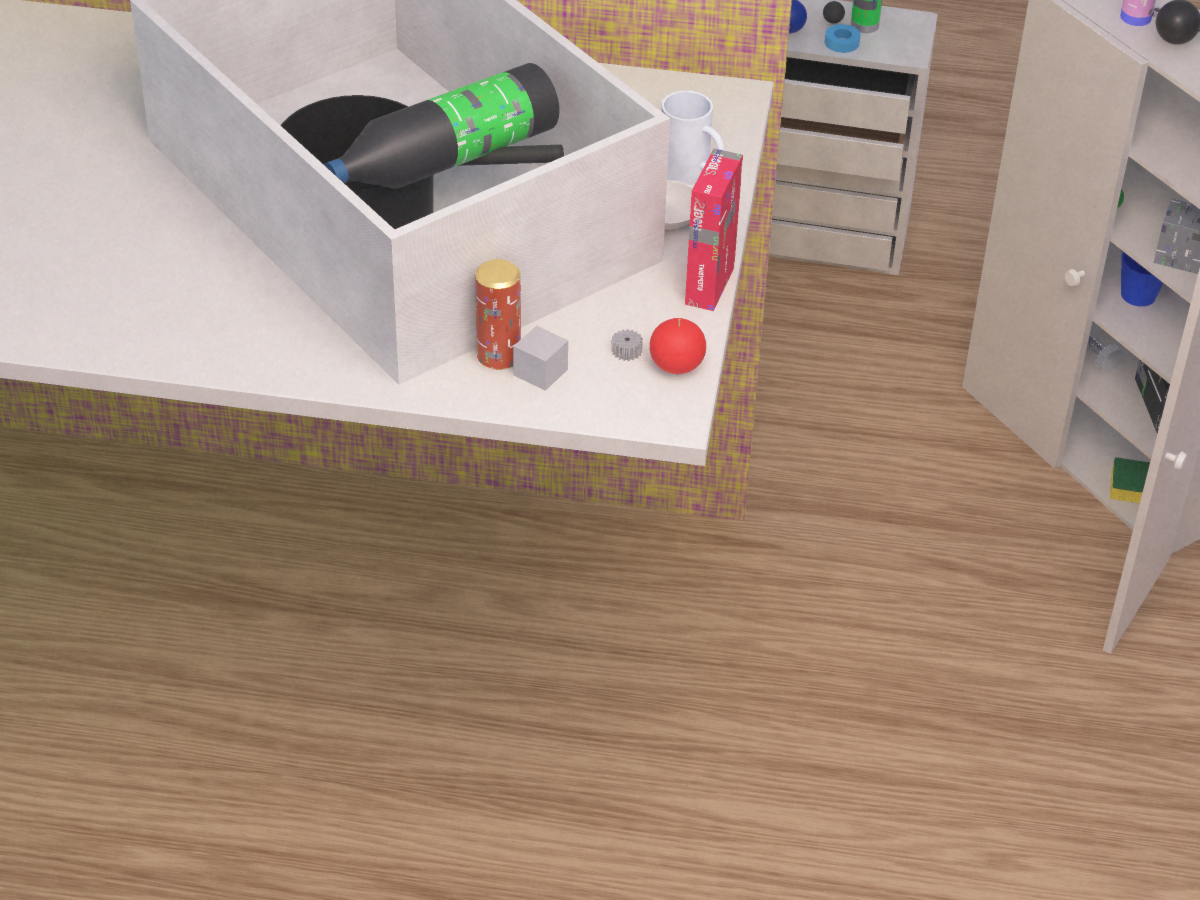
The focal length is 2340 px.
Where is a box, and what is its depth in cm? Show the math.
Location: (713, 229)
Edges: (706, 309), (719, 150)
Apparent size = √((719 − 706)² + (309 − 150)²) = 160 px
Real size ≈ 19.7 cm
Distance from the camera = focal length × real size / apparent size = 2340 × 19.7 / 160 = 288.1 cm
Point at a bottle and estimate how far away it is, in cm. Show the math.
Location: (451, 129)
Edges: (428, 99), (454, 166)
Apparent size = √((454 − 428)² + (166 − 99)²) = 72 px
Real size ≈ 8.7 cm
Distance from the camera = focal length × real size / apparent size = 2340 × 8.7 / 72 = 282.8 cm
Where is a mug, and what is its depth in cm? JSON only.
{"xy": [689, 134], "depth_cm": 302.1}
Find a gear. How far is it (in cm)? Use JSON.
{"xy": [627, 345], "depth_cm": 281.1}
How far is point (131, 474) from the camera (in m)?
4.012
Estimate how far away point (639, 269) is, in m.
2.940
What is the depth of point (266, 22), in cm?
311.2
